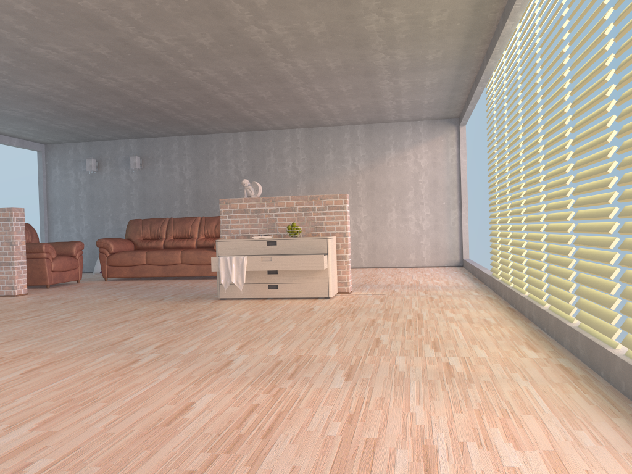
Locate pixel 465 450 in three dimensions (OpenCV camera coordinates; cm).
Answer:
(45, 65, 166)

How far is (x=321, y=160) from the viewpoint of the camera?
31.2 ft

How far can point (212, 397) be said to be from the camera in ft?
7.42

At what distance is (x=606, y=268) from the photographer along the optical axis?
2424mm

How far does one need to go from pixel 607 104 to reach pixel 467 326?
1.81 meters

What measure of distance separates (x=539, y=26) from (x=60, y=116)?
22.8ft

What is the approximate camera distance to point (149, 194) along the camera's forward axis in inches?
397

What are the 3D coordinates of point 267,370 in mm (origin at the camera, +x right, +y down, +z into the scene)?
(-237, 654, 2679)

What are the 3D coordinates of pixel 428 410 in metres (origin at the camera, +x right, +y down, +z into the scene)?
(0.42, 0.64, 2.02)

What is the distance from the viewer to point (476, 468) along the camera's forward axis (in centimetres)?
153

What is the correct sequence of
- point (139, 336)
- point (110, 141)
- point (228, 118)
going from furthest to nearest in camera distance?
point (110, 141) → point (228, 118) → point (139, 336)

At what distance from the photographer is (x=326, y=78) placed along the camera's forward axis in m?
6.47

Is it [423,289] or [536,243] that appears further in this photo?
[423,289]

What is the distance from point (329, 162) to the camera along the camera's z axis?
9.48m

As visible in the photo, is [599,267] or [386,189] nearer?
[599,267]

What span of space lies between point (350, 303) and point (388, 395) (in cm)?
282

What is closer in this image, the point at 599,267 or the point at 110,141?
the point at 599,267

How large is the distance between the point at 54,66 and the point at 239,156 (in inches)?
169

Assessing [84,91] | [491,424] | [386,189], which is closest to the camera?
[491,424]

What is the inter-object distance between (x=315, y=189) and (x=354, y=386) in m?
7.32

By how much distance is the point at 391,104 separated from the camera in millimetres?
7932

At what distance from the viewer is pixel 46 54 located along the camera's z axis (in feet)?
17.5

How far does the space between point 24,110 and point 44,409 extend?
6.69 m
